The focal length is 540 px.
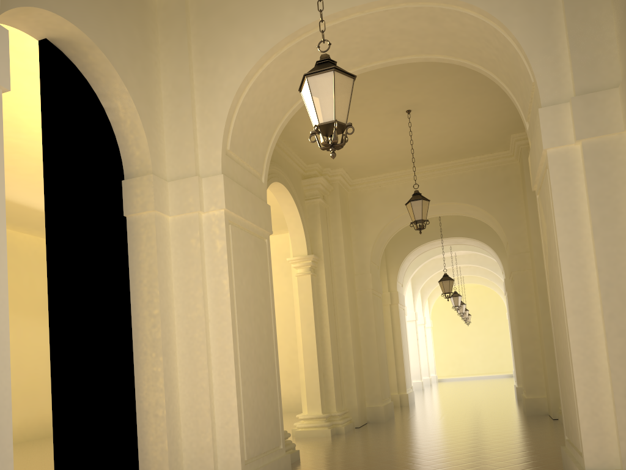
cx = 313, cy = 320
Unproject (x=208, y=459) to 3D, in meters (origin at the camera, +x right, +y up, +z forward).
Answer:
(-1.22, -1.61, 6.22)

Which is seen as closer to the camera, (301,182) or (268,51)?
(268,51)

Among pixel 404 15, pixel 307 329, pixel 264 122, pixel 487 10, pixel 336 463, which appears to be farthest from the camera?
pixel 307 329

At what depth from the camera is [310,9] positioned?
20.5 feet

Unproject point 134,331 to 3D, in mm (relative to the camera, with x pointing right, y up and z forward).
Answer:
(-2089, -135, 6277)

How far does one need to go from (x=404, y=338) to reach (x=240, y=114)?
44.7 feet

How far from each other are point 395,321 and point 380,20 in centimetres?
1310

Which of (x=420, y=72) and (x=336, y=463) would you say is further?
(x=420, y=72)

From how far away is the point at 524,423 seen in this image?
1172 cm

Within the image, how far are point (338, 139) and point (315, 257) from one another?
107 inches

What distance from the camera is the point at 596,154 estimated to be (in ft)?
16.8

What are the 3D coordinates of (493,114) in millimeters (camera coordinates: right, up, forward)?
(3799, 4350, 11297)

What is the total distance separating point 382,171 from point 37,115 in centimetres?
812

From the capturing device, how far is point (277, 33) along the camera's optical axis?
636cm

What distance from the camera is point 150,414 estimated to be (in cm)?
615

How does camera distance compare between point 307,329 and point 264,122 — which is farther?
point 307,329

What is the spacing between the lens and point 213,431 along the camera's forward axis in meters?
6.27

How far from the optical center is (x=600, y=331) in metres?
5.11

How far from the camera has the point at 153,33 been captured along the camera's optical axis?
262 inches

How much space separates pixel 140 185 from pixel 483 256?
23.0 metres

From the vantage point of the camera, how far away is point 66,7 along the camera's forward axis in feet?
17.1

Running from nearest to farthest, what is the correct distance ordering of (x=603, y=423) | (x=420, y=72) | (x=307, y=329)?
(x=603, y=423)
(x=420, y=72)
(x=307, y=329)

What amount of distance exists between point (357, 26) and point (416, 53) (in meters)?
1.01
